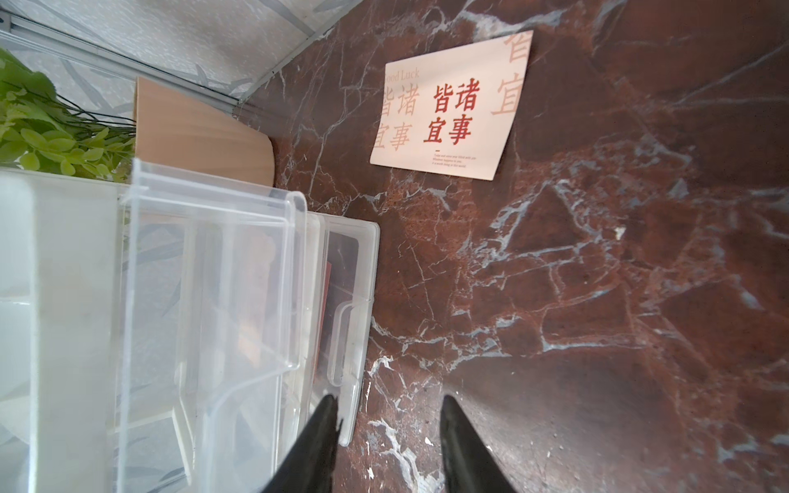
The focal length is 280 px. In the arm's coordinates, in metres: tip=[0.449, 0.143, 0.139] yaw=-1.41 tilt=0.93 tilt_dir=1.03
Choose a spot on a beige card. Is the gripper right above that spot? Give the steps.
Beige card: at (450, 91)
Where the gripper would land: (527, 342)
Offset right in the image: about -0.052 m
Offset up in the image: about 0.185 m
Image right, in the arm's axes = (cos(yaw), sin(yaw)) = (cos(-1.41), sin(-1.41)) = (0.160, -0.987)
Image up, in the arm's axes = (-sin(yaw), cos(yaw)) = (0.987, 0.160)
Move = offset right * image right + offset up * image up = -0.052 * (0.160, -0.987) + 0.185 * (0.987, 0.160) = (0.174, 0.081) m
Goal = tip + move = (0.449, 0.143) + (0.174, 0.081) = (0.623, 0.224) m
Length of the move = sqrt(0.174^2 + 0.081^2) = 0.192 m
Lined up (within 0.02 m)? 0.192 >= 0.02, so no
